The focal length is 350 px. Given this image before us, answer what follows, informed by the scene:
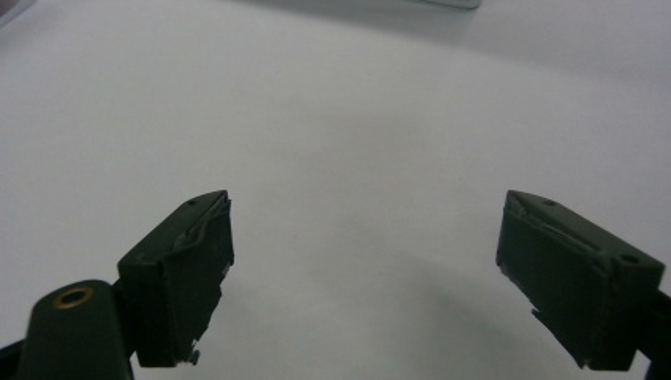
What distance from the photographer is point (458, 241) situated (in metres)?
0.136

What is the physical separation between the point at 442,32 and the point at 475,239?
0.422 feet

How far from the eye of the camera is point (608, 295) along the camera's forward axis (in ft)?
0.205

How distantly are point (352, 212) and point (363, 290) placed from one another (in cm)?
3.2

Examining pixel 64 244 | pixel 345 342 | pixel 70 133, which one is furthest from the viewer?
pixel 70 133

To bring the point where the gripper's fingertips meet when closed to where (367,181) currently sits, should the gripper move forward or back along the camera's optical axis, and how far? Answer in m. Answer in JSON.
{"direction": "forward", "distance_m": 0.040}

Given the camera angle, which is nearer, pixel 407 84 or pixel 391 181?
pixel 391 181

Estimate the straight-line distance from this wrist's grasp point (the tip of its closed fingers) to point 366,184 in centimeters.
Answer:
4.0

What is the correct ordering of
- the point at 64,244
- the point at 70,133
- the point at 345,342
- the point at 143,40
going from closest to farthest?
1. the point at 345,342
2. the point at 64,244
3. the point at 70,133
4. the point at 143,40

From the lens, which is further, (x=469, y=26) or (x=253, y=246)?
(x=469, y=26)

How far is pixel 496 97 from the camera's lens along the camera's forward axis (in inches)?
6.79

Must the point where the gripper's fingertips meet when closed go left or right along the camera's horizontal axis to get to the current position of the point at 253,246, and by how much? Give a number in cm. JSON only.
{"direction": "left", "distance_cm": 4.2}

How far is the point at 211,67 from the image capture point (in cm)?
19.4

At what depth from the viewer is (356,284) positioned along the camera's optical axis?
13.0cm

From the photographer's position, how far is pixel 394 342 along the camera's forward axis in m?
0.119

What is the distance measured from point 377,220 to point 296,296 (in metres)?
0.044

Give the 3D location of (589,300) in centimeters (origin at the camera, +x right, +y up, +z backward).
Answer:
(4.9, -2.1, -6.6)

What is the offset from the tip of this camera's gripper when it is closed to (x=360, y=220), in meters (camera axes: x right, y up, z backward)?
(0.002, -0.006, -0.031)

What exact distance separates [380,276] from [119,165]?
133 mm

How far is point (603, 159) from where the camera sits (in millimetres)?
152

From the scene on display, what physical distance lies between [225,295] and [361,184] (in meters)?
0.071

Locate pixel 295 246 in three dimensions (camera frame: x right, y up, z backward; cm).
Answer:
(-1.6, -2.3, -13.9)

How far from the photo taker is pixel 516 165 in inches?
6.00

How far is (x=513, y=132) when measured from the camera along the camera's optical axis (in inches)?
6.35

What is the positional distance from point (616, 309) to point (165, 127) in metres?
0.185

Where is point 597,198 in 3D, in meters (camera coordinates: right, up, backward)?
(0.110, -0.004, -0.143)

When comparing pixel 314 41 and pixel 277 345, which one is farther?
pixel 314 41
